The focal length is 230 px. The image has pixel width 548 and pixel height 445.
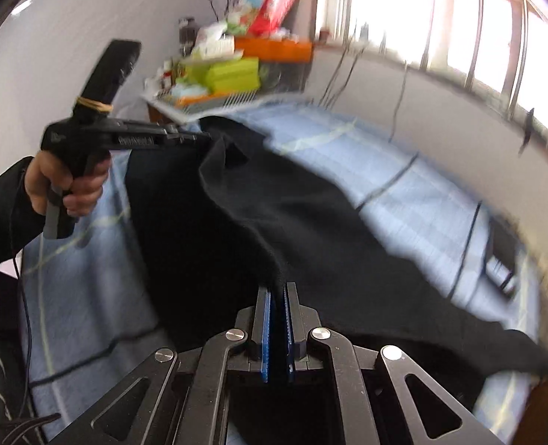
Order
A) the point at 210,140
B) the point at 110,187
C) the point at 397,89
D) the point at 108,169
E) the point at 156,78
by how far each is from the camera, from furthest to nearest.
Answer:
the point at 156,78 → the point at 397,89 → the point at 110,187 → the point at 210,140 → the point at 108,169

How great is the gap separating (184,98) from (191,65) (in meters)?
0.128

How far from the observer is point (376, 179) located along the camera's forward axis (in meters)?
0.334

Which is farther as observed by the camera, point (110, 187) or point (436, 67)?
point (436, 67)

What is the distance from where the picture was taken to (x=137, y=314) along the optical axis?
0.167m

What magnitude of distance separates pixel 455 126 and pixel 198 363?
27.06 inches

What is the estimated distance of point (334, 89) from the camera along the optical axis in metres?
0.669

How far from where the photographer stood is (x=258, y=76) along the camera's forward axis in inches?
23.27

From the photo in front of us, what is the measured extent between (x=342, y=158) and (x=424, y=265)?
0.224 metres

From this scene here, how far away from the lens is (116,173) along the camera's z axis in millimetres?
316

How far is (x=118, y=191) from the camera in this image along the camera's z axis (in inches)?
11.18

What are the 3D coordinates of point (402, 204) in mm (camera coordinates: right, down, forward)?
(186, -28, 294)

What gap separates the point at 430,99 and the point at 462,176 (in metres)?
0.227

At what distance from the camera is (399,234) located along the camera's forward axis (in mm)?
252

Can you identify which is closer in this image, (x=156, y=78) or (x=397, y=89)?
(x=397, y=89)

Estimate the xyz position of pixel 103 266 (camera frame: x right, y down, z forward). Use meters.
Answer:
(-0.186, 0.046, 0.196)

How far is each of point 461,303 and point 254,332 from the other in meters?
0.243

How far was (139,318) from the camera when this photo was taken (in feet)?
0.541

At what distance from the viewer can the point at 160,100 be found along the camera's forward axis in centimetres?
67.1

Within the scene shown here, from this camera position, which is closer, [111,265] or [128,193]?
[111,265]

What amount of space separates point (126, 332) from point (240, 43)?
799 millimetres

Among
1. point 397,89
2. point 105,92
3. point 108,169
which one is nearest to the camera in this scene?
point 105,92

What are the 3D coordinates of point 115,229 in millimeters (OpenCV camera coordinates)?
(-195, 7, 233)
